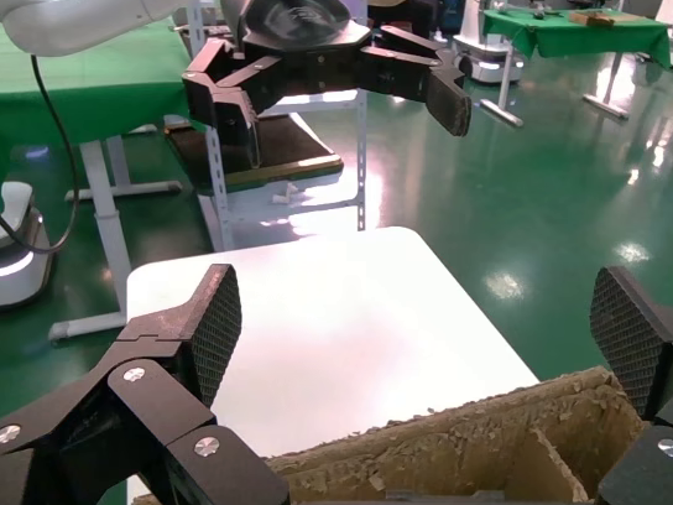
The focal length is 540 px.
> Quick one: depth of the table @ (308, 315)?
95 centimetres
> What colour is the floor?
Dark green.
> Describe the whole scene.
Black gripper fingers reach in from the lower left and right edges, over a white surface and a worn brown box with a divider inside. Another black gripper hangs from a white arm at the top. Behind them are a metal shelf frame and tables with green covers, all standing on a shiny floor.
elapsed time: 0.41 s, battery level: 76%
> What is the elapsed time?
0.41 s
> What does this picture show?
It shows a close view of robot grippers around a white tabletop and a rough-edged cardboard-like box, in a room with other robotic equipment.
